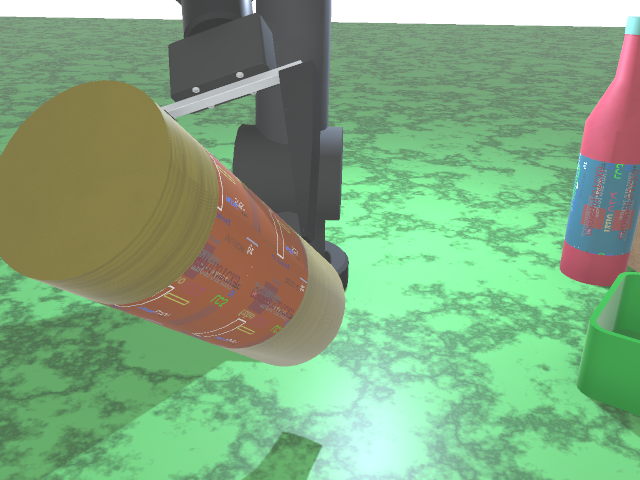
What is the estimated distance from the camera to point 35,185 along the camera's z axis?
25.9 cm

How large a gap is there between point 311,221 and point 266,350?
0.279ft

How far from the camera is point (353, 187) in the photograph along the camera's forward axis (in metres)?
1.08

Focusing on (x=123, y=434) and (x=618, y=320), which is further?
(x=618, y=320)

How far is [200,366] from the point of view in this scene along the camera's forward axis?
58.6 centimetres

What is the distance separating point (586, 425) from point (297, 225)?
33.7 centimetres

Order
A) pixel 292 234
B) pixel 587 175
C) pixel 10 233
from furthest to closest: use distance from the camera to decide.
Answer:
pixel 587 175, pixel 292 234, pixel 10 233

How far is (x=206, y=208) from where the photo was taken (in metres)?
0.27

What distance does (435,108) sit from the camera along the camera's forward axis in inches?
68.50

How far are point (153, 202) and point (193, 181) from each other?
25 millimetres

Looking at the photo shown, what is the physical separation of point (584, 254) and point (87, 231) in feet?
2.12

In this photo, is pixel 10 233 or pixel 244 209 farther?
pixel 244 209

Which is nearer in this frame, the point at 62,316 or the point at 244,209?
the point at 244,209

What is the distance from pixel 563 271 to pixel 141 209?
658mm

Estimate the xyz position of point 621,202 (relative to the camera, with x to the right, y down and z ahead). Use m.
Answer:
(0.340, -0.042, 0.709)

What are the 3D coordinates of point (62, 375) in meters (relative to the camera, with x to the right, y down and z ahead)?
(-0.233, 0.123, 0.569)

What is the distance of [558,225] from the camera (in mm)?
932

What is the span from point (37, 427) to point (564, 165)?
1055mm

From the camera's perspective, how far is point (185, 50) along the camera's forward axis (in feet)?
1.48

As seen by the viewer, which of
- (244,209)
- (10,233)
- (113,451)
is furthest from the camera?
(113,451)

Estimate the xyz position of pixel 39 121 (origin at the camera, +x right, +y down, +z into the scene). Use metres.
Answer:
(-0.121, -0.051, 0.270)

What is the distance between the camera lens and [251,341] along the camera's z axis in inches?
14.39

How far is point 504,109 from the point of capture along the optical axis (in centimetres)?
174.1
